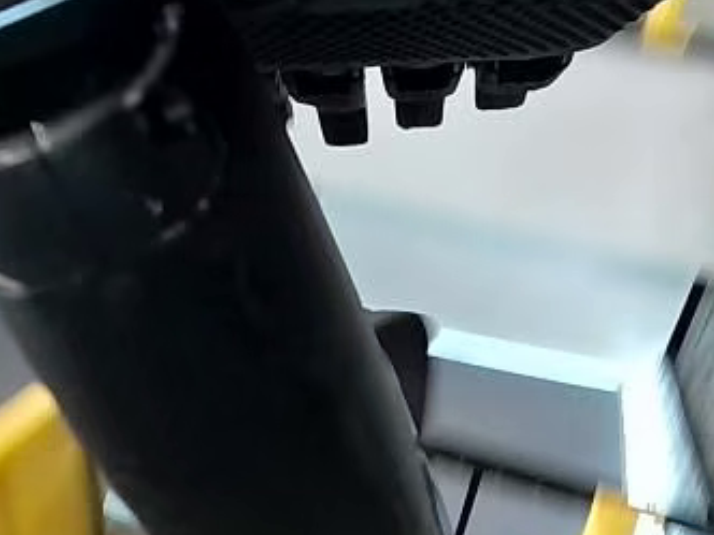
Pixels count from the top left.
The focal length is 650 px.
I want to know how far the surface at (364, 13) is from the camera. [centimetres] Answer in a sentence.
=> I'd say 6.4 cm.
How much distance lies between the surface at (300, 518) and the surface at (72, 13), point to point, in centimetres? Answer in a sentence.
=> The distance is about 5.6 cm.
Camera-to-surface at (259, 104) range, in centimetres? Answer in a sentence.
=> I'd say 6.1 cm.
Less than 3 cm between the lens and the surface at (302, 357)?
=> no
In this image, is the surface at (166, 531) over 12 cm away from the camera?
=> no
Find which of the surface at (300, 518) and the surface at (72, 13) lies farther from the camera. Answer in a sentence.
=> The surface at (300, 518) is farther.
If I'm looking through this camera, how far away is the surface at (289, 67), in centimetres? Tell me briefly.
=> 8.0 cm, roughly.
